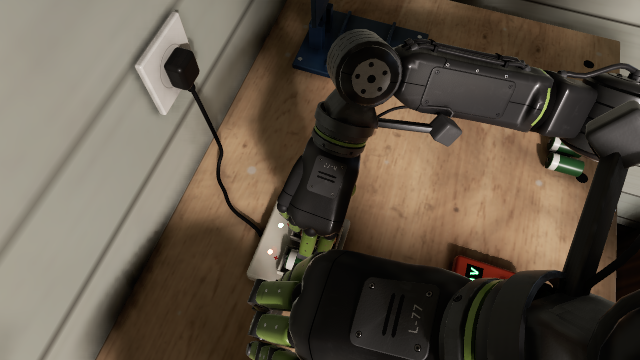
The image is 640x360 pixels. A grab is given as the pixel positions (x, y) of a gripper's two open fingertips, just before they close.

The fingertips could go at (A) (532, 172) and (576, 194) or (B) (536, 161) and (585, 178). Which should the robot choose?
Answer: B

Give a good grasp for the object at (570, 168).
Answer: [[539, 157], [583, 178]]

